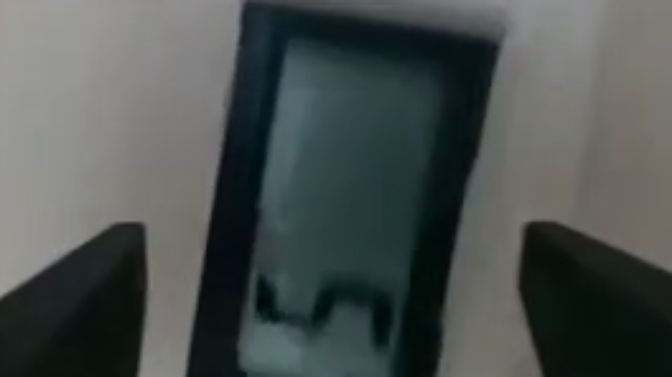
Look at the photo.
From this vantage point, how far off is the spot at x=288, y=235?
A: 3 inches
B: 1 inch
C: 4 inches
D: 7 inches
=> C: 4 inches
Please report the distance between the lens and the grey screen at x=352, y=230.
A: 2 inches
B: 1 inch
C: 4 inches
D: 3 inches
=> C: 4 inches
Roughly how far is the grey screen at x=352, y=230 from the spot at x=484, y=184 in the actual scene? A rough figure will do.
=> 1 inch
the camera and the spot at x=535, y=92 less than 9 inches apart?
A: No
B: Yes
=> B: Yes
